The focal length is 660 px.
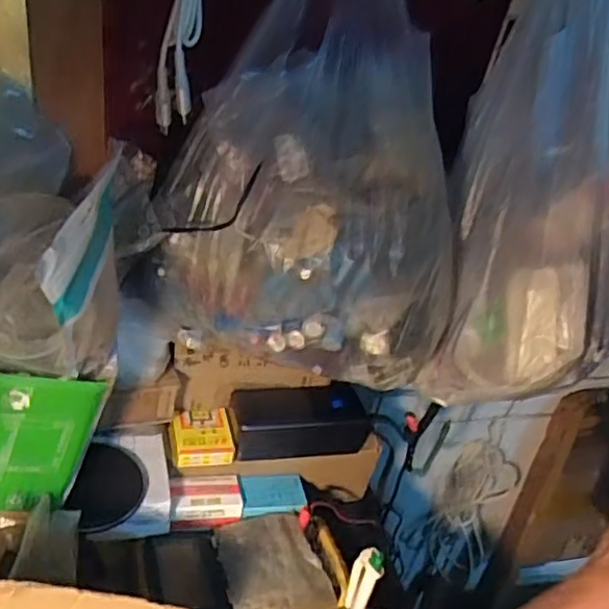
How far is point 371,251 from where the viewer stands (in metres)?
0.465

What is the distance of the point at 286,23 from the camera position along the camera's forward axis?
483 millimetres

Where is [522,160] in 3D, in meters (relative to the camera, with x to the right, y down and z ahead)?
(0.162, -0.108, 0.527)

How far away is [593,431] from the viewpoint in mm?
916

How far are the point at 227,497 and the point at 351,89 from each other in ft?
1.219

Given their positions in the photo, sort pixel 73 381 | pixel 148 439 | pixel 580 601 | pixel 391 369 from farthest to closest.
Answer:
pixel 148 439
pixel 391 369
pixel 73 381
pixel 580 601

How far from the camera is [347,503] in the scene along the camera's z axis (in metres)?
0.713

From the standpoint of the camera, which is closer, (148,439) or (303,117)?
(303,117)

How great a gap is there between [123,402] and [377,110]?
1.058 ft

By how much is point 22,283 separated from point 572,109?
42.0 centimetres

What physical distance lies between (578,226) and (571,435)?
0.464 metres

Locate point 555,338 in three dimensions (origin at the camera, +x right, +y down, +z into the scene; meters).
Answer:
(0.195, 0.028, 0.543)

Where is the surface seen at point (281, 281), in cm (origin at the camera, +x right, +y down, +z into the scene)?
(-1.7, -1.6, 46.0)

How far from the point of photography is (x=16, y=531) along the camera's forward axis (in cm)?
48.8

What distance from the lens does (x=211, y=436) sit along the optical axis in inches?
24.31

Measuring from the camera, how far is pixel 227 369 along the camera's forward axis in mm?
634

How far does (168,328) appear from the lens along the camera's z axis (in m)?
0.573

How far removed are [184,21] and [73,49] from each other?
5.11 inches

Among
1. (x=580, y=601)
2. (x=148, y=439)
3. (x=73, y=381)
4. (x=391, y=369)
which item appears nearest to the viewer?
(x=580, y=601)

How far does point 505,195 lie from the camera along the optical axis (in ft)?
1.730

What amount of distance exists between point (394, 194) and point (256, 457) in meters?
0.295

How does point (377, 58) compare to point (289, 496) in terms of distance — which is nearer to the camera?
point (377, 58)

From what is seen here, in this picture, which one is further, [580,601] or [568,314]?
[568,314]
